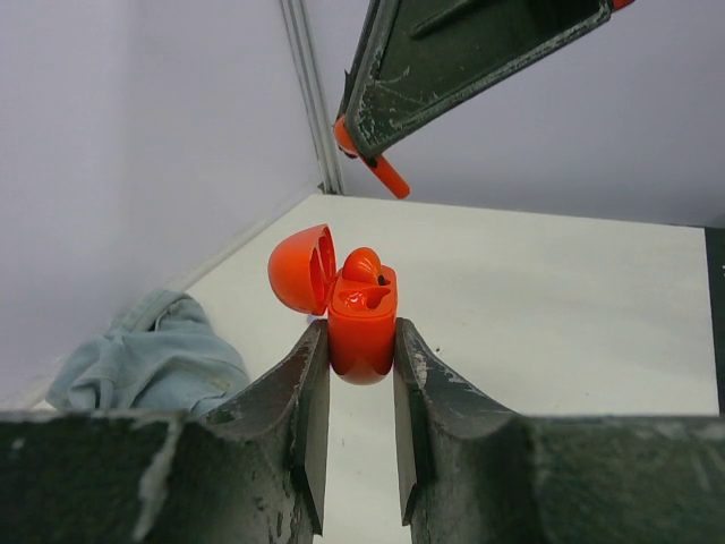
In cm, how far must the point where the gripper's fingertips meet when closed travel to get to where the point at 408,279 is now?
49.3

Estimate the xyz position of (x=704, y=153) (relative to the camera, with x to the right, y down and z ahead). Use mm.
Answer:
(492, -173, 642)

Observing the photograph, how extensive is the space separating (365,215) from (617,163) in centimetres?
43.2

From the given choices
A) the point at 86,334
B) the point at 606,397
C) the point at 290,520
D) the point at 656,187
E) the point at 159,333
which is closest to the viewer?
the point at 290,520

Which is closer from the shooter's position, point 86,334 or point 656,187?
point 86,334

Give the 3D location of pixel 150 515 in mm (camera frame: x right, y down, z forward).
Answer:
(-15, 17, 30)

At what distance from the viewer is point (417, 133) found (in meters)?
0.845

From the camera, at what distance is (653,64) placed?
612mm

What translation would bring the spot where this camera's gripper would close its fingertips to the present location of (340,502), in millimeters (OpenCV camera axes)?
(-23, 181, 232)

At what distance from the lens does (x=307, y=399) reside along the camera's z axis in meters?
0.085

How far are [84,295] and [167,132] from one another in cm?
26.1

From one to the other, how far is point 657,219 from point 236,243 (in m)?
0.720

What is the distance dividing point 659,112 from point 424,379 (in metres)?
0.730

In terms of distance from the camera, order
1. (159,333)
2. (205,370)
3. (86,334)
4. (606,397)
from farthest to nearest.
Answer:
(86,334), (159,333), (205,370), (606,397)

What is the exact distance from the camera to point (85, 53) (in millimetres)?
540

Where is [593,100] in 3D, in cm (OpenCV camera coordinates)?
(34.3, -26.2, 67.2)

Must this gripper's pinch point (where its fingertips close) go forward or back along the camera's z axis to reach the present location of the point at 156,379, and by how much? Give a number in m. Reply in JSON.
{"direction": "forward", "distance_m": 0.323}

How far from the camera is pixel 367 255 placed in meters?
0.138

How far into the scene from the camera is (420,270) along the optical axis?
65.3 centimetres

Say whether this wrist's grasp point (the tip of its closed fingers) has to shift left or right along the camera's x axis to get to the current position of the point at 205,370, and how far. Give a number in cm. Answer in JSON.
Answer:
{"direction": "left", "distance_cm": 17.6}

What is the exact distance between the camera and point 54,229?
0.542 m

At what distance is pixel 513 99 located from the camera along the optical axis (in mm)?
727

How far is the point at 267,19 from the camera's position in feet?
2.580

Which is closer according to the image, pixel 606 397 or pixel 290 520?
pixel 290 520

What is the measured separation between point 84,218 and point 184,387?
0.284 meters

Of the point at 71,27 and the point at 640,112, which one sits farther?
the point at 640,112

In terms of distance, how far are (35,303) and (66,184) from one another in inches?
5.95
